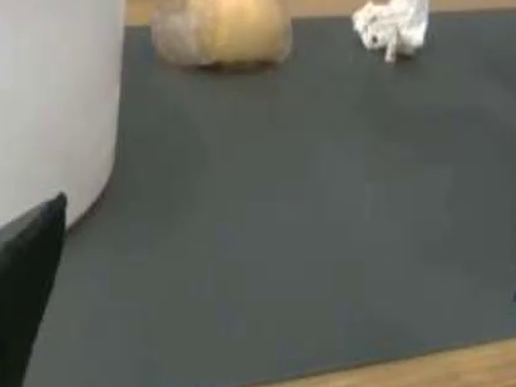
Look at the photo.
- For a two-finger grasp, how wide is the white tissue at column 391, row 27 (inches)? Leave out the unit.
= 2.1
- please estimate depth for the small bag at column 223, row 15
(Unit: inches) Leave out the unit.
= 16.3
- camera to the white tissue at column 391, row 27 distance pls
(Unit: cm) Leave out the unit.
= 46.2
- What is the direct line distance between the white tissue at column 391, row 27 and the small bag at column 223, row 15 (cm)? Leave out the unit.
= 13.7
